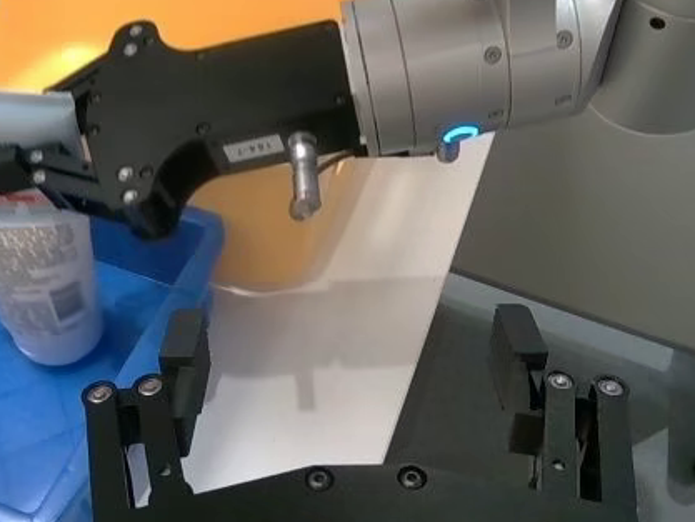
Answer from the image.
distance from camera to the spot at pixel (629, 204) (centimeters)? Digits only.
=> 101.2
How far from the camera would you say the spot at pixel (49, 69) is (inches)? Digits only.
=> 20.2
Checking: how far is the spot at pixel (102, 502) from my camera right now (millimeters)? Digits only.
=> 129
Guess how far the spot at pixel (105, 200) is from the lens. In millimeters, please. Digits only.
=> 215
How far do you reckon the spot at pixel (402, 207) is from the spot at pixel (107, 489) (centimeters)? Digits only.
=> 36.0
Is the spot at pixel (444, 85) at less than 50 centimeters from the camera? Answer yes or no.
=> yes
